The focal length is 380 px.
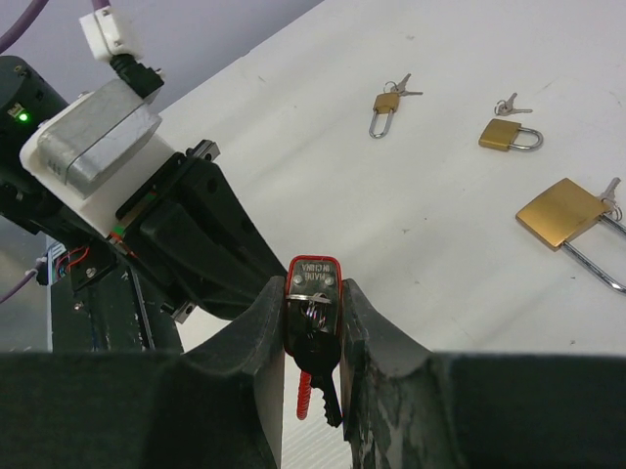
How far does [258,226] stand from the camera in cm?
47.6

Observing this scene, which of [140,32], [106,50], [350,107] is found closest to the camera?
[106,50]

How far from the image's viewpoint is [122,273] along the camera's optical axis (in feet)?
1.693

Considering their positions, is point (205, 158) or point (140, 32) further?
point (140, 32)

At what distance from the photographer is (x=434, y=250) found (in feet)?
1.216

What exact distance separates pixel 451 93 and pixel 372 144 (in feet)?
0.395

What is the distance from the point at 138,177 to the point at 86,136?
0.052 m

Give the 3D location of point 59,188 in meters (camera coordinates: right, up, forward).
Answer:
(-0.110, 0.022, 0.162)

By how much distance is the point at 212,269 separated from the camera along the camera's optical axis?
206 mm

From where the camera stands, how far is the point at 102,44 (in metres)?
0.154

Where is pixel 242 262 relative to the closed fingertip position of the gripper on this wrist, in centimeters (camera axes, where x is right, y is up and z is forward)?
(-4.3, 0.5, 7.7)

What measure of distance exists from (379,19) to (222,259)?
1.988 ft

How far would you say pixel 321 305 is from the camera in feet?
0.392

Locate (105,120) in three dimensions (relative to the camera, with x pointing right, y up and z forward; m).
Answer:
(-0.081, 0.045, 0.146)

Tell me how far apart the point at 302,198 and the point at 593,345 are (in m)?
0.322

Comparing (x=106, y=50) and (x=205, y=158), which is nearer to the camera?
(x=106, y=50)

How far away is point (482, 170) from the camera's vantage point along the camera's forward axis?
40.2 centimetres

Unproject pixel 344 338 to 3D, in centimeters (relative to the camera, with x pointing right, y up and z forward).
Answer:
(0.6, -2.2, 8.6)

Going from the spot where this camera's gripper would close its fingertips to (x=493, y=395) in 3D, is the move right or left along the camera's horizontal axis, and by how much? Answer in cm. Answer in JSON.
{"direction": "right", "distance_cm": 1.6}

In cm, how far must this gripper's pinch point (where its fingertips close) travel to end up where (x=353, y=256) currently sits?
25.4

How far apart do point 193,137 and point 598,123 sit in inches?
22.30

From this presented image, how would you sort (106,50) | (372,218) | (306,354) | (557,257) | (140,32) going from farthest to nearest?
(140,32)
(372,218)
(557,257)
(106,50)
(306,354)

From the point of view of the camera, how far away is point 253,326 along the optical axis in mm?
94

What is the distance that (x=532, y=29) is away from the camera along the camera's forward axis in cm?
49.5

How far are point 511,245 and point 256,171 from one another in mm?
339

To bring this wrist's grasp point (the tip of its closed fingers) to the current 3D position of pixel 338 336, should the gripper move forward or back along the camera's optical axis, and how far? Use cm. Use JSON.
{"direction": "back", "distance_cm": 6.1}
